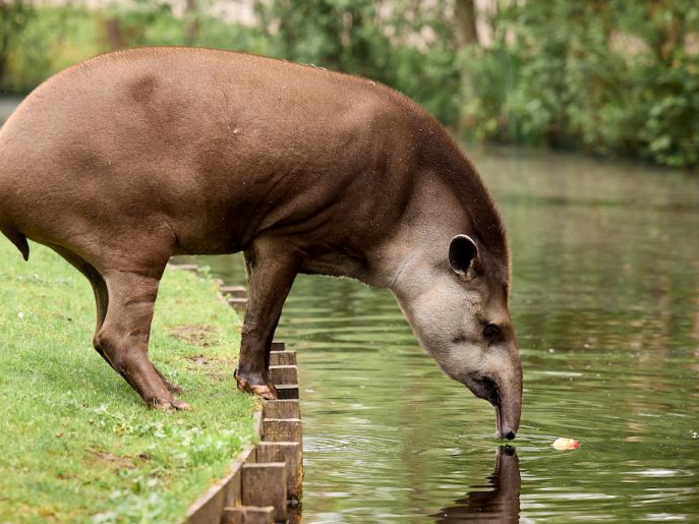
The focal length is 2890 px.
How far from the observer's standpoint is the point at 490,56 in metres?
69.2

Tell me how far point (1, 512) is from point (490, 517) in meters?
3.42

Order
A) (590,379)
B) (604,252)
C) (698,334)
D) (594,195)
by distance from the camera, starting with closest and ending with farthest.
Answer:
1. (590,379)
2. (698,334)
3. (604,252)
4. (594,195)

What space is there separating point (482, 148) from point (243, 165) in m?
52.8

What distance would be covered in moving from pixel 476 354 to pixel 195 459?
3674mm

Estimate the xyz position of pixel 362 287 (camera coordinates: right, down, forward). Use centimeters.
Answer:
(14, 27, 3115)

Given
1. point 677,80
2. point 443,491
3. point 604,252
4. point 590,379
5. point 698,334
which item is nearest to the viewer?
point 443,491

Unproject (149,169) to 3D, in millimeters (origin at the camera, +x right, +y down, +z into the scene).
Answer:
(-1074, -496, 15462)

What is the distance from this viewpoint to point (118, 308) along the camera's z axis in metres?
15.5

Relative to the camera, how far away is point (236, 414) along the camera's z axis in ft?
51.4

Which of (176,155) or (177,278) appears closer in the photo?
(176,155)

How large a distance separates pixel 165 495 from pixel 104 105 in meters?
3.67

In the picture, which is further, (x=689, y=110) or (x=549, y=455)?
(x=689, y=110)

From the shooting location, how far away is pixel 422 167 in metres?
16.7

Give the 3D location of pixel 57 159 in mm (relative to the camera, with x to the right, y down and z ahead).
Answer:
(-1540, -542, 15212)

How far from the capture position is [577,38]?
2410 inches

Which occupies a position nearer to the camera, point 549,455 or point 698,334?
point 549,455

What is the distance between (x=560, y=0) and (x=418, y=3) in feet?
36.1

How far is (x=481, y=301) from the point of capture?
54.9ft

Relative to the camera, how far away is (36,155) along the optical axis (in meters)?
15.2

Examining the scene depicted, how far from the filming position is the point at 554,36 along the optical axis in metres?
62.6

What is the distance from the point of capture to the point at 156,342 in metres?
19.4

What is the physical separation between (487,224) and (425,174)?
56 centimetres
